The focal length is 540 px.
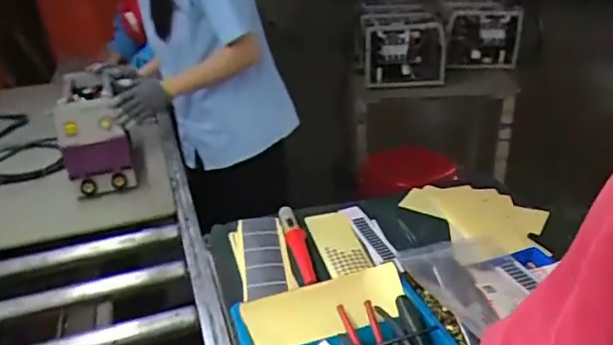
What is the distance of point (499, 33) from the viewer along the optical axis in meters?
2.340

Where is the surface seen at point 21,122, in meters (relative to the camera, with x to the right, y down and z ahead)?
(-0.962, -0.170, 1.829)

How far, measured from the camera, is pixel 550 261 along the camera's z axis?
3.046ft

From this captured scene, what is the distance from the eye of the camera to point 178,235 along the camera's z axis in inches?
48.28

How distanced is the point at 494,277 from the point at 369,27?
152.1cm

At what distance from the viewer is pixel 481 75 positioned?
2190 mm

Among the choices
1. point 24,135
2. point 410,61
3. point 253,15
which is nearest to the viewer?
point 253,15

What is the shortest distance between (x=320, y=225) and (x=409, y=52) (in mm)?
1131

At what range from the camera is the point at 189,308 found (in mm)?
991

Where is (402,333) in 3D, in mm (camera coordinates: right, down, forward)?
(142, 239, 804)

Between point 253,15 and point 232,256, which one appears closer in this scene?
point 232,256

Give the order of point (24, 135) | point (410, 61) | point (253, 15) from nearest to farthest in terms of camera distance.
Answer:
point (253, 15) < point (24, 135) < point (410, 61)

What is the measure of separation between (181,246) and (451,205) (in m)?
0.616

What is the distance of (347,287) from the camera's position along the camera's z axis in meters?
0.851

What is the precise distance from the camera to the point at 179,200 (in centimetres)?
135.2

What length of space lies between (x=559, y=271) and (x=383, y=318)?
0.522m

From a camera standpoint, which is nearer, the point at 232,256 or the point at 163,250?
the point at 232,256

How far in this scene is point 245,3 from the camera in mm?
1194

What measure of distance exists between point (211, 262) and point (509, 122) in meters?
1.436

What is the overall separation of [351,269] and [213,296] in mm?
262

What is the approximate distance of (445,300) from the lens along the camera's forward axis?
2.625ft

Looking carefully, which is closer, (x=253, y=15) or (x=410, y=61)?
(x=253, y=15)

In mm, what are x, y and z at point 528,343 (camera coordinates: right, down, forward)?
(138, 106, 338)
